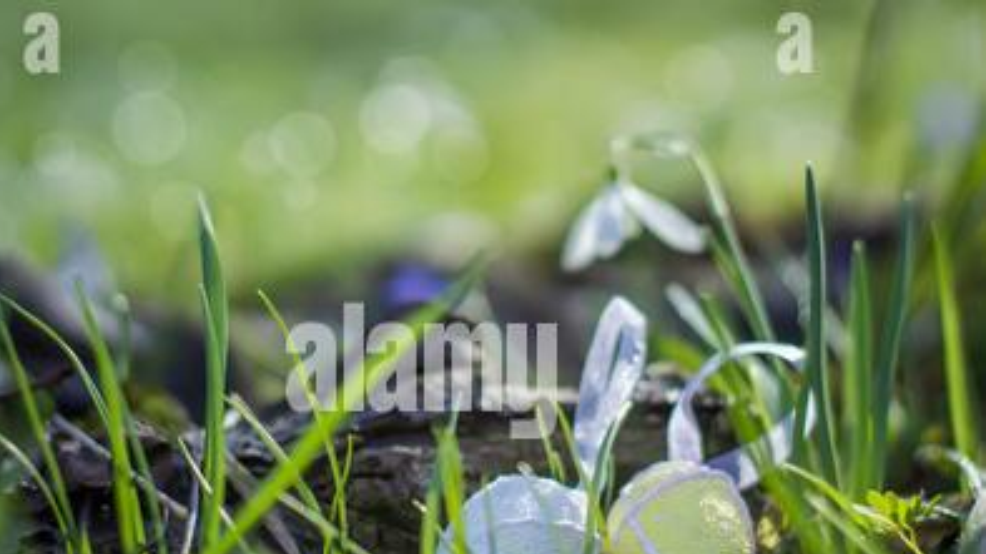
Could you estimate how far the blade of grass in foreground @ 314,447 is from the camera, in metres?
About 0.444 m from the camera.

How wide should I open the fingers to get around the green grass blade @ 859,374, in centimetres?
Probably around 0.5 cm.

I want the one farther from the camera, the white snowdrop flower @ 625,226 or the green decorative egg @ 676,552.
The white snowdrop flower is the farther one.

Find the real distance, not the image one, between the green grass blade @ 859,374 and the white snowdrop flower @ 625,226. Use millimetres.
Somewhere around 84 mm.

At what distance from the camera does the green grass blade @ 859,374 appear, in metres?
0.529 m.

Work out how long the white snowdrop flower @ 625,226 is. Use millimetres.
It measures roughly 32 mm.

